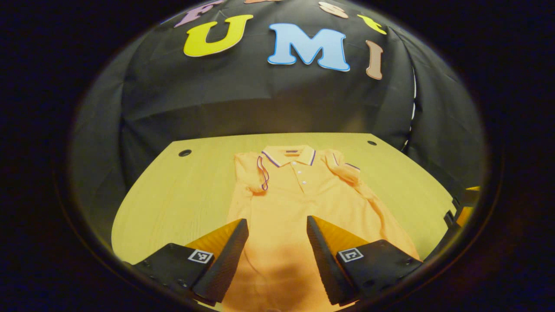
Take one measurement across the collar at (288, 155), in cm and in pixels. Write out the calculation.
True span ≈ 16.0 cm
Edge pixels: (266, 156), (315, 155)
Span in pixels = √((315 - 266)² + (156 - 155)²) = 49 px
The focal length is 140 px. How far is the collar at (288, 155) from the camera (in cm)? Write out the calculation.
Distance from the camera = focal length × true span / span in pixels = 140 × 16.0 / 49 = 45.7 cm
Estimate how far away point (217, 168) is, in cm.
39.2
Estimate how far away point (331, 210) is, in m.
0.25
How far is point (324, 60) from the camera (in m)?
0.44
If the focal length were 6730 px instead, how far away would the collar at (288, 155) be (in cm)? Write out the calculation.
Distance from the camera = focal length × true span / span in pixels = 6730 × 16.0 / 49 = 2197.6 cm
